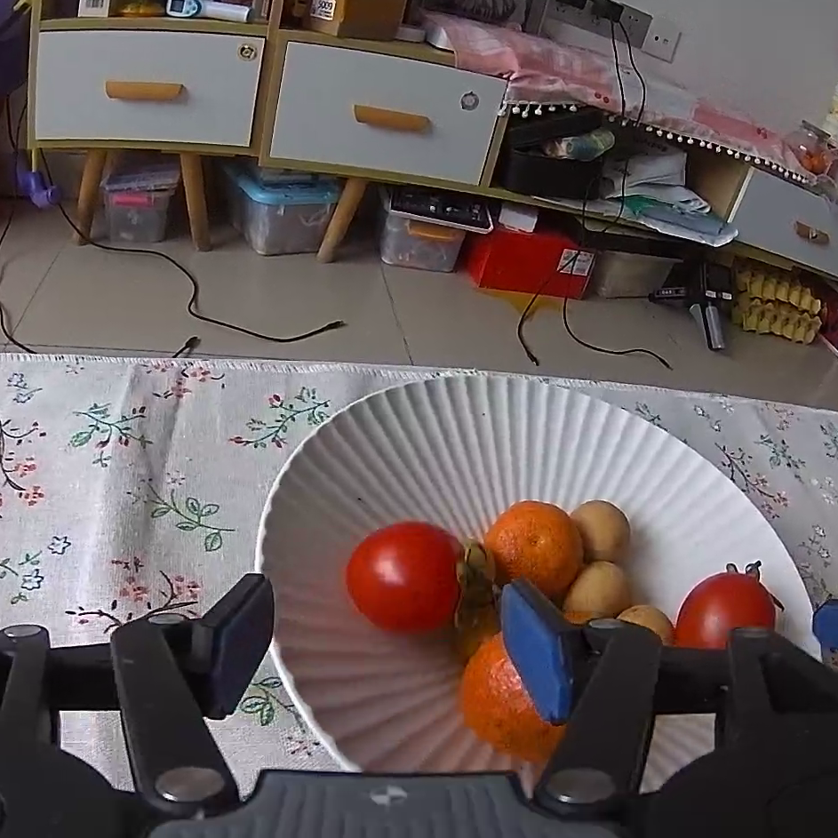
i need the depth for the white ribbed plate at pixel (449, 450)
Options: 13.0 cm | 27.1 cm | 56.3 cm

27.1 cm

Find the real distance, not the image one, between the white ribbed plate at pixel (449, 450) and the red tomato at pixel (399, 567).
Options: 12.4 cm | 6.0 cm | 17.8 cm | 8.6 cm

8.6 cm

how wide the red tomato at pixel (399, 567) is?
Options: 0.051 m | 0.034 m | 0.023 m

0.034 m

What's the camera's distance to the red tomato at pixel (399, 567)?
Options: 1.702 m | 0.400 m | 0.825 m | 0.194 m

0.194 m

